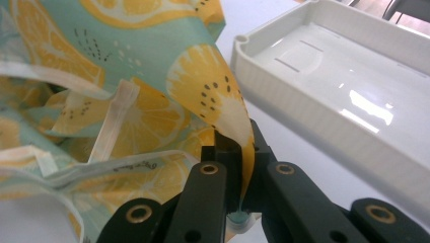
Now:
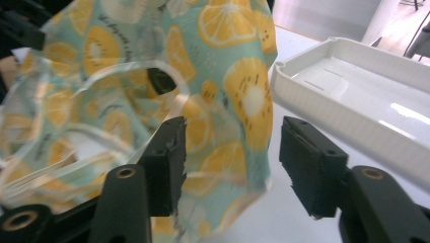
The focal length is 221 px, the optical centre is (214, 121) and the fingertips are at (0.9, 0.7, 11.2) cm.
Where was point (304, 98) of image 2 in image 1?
[272, 88]
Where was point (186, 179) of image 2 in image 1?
out of view
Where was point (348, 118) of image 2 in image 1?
[325, 120]
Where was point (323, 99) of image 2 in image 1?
[295, 93]
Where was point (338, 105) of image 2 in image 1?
[315, 102]
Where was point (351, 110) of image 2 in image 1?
[331, 110]
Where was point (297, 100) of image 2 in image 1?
[263, 90]
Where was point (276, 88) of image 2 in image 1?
[237, 73]
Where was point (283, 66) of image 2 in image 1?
[246, 42]
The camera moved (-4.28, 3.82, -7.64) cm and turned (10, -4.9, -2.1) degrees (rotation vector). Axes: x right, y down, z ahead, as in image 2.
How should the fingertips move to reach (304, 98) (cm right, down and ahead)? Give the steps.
Same point in image 1: (272, 88)
Lens distortion: small
Corrected for the turn = (272, 88) rotated by (-10, 4.9, 2.1) degrees = (293, 129)
Shift in y = 129 − 98 = 31 px
Pixels from centre = 129 − 121 = 8 px
Depth = (focal length × move down − pixels from centre × move ahead) / shift = (221 × 3.82 − 8 × (-7.64)) / 31 = (844.22 − (-61.12)) / 31 = 905.34 / 31 = 29.2 cm
Right of the camera = (x − centre x) × depth / focal length = (304 − 214) × 29.2 / 221 = 11.9 cm
Down from the camera = (y − centre y) × depth / focal length = (98 − 121) × 29.2 / 221 = -3.0 cm
Offset = (right, down, depth) − fingertips = (11.9, -3.0, 29.2) − (0.9, 0.7, 11.2) = (11.0, -3.7, 18.0) cm
Between the fingers? no
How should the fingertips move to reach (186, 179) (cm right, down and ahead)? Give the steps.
Same point in image 1: out of view, so can't triangulate
Estimated depth ≈ 15.9 cm
Right of the camera = (x − centre x) × depth / focal length = (186 − 214) × 15.9 / 221 = -2.0 cm
Down from the camera = (y − centre y) × depth / focal length = (179 − 121) × 15.9 / 221 = 4.2 cm
Offset = (right, down, depth) − fingertips = (-2.0, 4.2, 15.9) − (0.9, 0.7, 11.2) = (-2.9, 3.5, 4.7) cm
Between the fingers? no
